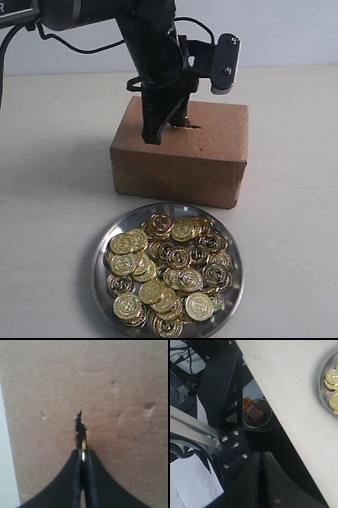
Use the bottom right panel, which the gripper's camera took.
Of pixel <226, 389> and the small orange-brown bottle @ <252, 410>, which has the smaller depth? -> Pixel <226, 389>
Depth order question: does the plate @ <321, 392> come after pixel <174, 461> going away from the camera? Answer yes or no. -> No
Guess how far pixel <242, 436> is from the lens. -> 35cm
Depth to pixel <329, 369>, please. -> 35cm
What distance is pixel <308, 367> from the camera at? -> 38cm
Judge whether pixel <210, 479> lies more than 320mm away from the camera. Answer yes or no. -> Yes
